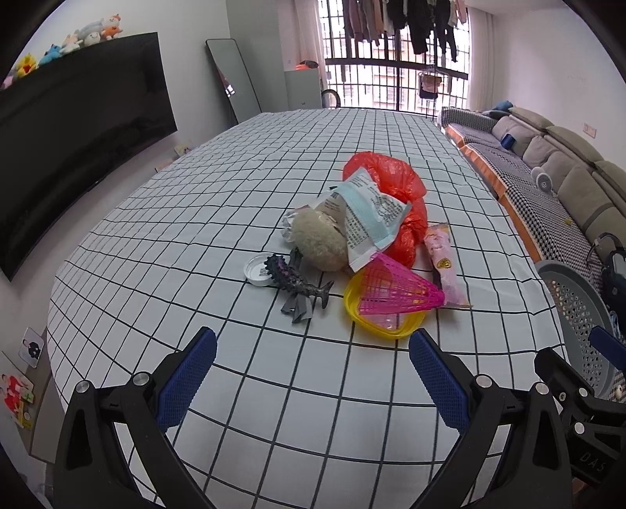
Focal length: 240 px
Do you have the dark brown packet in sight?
no
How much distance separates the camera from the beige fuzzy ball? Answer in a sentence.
Along the camera's viewing axis, the beige fuzzy ball is 20.4cm out.
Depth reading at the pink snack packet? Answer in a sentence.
The range from the camera to the pink snack packet is 19.9cm.
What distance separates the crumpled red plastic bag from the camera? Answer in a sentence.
The estimated depth of the crumpled red plastic bag from the camera is 23.8cm.
